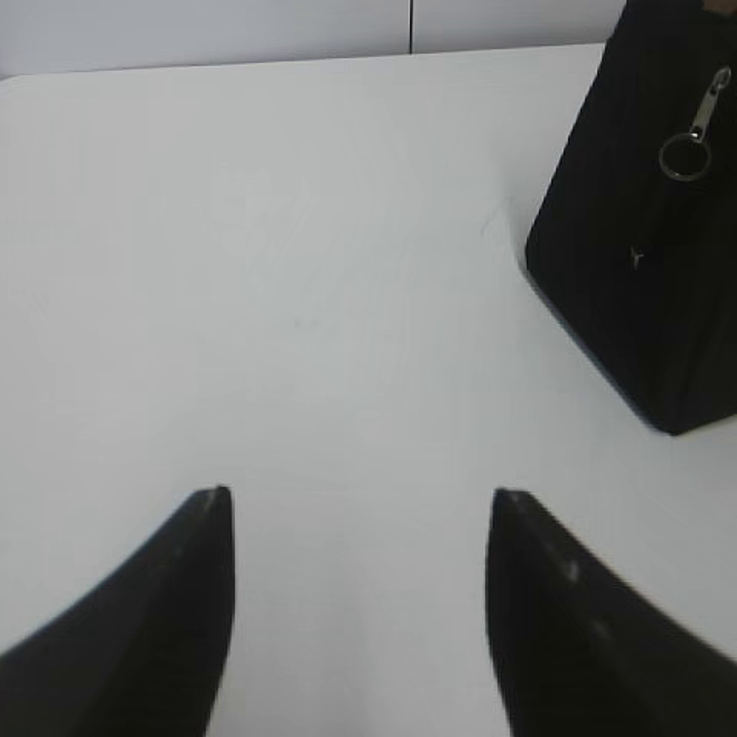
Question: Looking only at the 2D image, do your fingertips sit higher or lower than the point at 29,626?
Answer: Higher.

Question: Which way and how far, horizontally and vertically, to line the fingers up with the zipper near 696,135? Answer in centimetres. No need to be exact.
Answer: Right: 15 centimetres, then up: 4 centimetres.

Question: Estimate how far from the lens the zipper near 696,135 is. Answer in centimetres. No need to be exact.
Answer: 33 centimetres.

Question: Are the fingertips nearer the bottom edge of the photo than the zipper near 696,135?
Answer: Yes.

